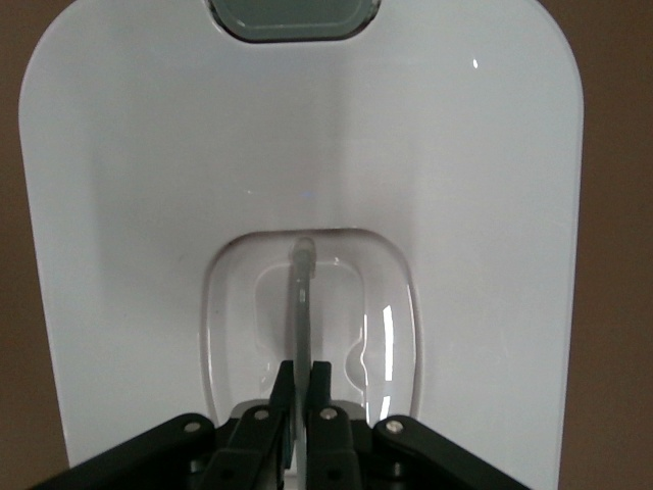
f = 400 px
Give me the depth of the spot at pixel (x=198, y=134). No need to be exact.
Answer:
Approximately 6 inches
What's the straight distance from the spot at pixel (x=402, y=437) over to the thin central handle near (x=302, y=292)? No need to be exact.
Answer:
Approximately 3 inches
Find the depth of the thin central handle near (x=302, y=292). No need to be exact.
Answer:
Approximately 7 inches
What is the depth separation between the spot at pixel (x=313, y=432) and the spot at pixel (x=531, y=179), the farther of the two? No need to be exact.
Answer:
Approximately 2 inches
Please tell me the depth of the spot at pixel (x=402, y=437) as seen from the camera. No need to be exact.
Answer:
Approximately 4 inches
